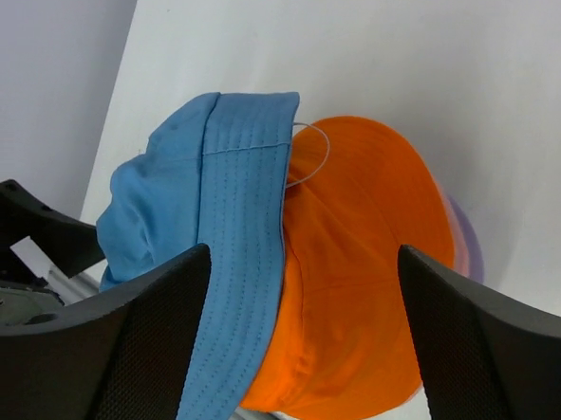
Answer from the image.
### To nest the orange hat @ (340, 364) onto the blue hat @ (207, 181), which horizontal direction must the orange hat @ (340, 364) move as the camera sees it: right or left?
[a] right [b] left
b

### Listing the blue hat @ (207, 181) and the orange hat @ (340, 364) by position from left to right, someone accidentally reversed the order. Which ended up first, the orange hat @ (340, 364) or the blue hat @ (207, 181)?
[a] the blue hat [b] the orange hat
b

